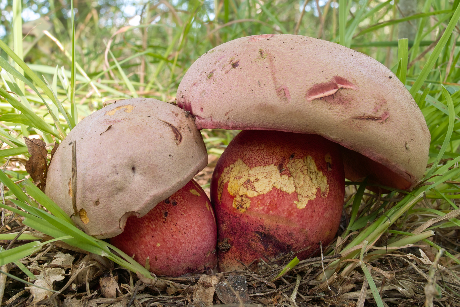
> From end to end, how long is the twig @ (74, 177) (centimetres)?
About 3.8 cm
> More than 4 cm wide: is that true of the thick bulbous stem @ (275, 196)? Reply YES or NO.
YES
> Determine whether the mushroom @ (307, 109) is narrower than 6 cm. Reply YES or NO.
NO
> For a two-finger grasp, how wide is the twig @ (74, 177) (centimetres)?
About 0.2 cm
